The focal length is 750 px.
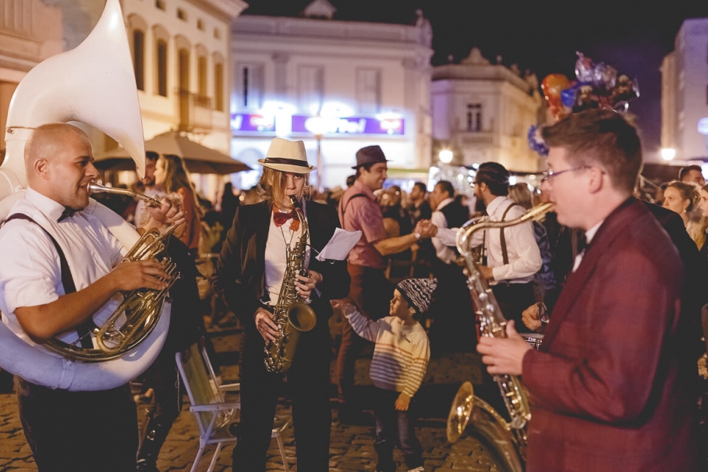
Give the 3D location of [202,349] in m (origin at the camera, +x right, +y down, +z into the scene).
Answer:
(-0.98, 0.74, 4.86)

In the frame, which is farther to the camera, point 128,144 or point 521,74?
point 521,74

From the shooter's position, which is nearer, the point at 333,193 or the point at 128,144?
the point at 128,144

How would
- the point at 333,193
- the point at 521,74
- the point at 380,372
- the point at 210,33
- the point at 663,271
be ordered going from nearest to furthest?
the point at 663,271, the point at 380,372, the point at 333,193, the point at 210,33, the point at 521,74

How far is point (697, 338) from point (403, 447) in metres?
2.57

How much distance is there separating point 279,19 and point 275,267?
33234mm

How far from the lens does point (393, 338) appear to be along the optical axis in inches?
195

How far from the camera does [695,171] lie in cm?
883

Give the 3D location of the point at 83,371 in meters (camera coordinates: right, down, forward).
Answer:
(-1.03, 0.52, 2.86)

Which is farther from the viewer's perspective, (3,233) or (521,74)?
(521,74)

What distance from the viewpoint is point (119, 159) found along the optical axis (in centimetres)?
1349

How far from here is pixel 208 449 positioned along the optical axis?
5.62m

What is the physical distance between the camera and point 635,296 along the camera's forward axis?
2023mm

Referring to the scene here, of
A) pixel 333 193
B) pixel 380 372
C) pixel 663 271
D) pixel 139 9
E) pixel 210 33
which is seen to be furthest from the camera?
pixel 210 33

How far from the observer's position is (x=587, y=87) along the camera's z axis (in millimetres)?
8898

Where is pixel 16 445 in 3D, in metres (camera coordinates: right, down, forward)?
(-2.48, 1.54, 5.52)

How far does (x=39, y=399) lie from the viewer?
9.54 feet

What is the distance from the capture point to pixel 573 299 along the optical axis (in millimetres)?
2192

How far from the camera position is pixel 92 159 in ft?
10.3

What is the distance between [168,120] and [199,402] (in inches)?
829

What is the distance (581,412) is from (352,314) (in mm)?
3408

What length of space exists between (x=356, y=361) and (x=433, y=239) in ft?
5.90

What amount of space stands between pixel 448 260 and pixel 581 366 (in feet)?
22.5
